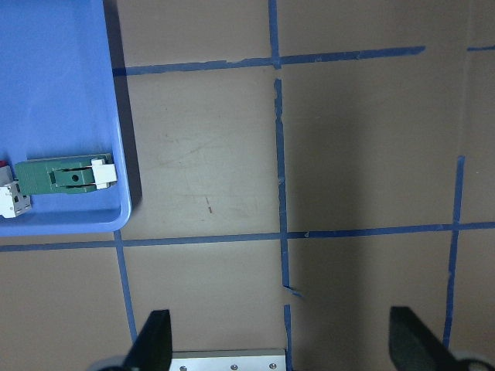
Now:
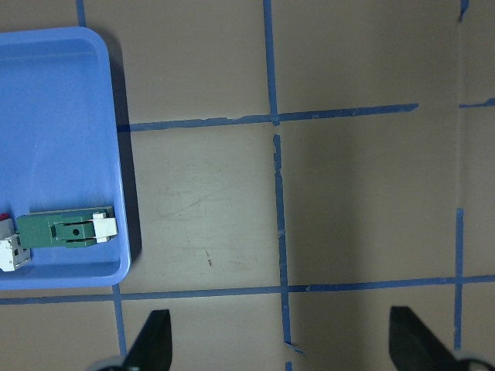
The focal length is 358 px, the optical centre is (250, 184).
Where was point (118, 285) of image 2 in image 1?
[119, 231]
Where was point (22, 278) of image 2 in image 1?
[23, 225]
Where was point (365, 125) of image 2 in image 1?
[369, 69]
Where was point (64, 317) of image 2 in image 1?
[68, 263]
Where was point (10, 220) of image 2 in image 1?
[8, 167]
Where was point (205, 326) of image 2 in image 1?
[206, 271]
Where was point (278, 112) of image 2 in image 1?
[280, 55]
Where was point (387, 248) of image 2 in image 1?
[387, 195]
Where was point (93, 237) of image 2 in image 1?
[93, 183]
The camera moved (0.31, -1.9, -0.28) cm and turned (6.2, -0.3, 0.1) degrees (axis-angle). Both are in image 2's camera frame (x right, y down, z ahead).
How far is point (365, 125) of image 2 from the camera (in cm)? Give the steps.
In image 1: (369, 69)
Lens distortion: small
Corrected for the turn = (369, 69) rotated by (-6.2, 0.3, -0.1) degrees = (368, 110)
Parallax in y = 110 − 125 = -15 px
Pixels from centre = 110 − 184 = -74 px
Depth = (focal length × move down − pixels from centre × move ahead) ÷ parallax = (358 × (-1.9) − (-74) × (-0.28)) ÷ (-15) = (-680.2 − 20.72) ÷ (-15) = -700.92 ÷ (-15) = 46.7 cm
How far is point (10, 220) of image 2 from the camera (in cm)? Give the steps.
In image 1: (8, 167)
Lens distortion: small
Corrected for the turn = (8, 167) rotated by (-6.2, 0.3, -0.1) degrees = (11, 206)
Parallax in y = 206 − 220 = -14 px
Pixels from centre = 206 − 184 = 22 px
Depth = (focal length × move down − pixels from centre × move ahead) ÷ parallax = (358 × (-1.9) − 22 × (-0.28)) ÷ (-14) = (-680.2 − (-6.16)) ÷ (-14) = -674.04 ÷ (-14) = 48.1 cm
